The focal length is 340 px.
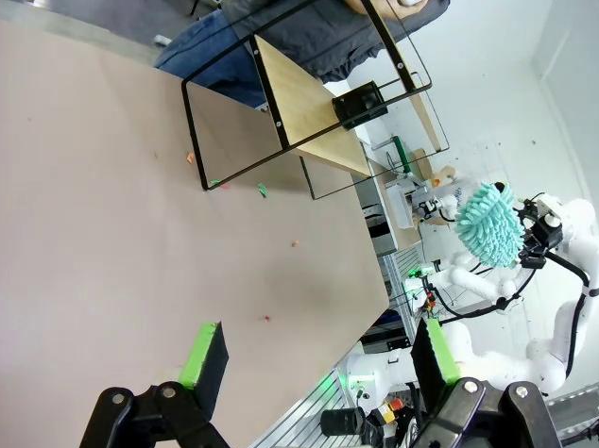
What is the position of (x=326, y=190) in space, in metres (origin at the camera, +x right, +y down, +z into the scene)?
(0.082, -0.105, 1.040)

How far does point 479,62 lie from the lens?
3.138 meters

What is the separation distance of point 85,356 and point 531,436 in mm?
359

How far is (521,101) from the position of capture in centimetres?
318.6

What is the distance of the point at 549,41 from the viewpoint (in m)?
2.487

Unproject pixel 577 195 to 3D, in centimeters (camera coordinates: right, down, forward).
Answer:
(302.8, -35.8, 284.3)

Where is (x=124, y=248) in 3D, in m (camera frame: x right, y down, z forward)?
(-0.209, 0.027, 0.370)

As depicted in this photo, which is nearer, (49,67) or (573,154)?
(49,67)

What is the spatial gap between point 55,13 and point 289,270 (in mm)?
1816

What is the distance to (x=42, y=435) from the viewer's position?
0.653 feet

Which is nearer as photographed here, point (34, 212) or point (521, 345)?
point (34, 212)

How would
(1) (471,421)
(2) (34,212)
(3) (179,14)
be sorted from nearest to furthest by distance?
(1) (471,421) < (2) (34,212) < (3) (179,14)

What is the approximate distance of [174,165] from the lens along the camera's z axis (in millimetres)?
494

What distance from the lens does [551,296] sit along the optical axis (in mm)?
3050

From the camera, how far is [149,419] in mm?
84

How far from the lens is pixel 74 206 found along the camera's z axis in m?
0.325

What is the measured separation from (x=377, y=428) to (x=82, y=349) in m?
1.047

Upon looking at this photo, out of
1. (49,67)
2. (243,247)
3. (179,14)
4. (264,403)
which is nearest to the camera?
(49,67)

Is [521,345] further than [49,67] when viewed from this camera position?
Yes

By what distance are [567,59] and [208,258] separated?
3831 mm

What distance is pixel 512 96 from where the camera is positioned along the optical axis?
10.650 feet

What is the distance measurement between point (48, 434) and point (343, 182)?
113.6cm

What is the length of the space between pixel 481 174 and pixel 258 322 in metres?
3.722
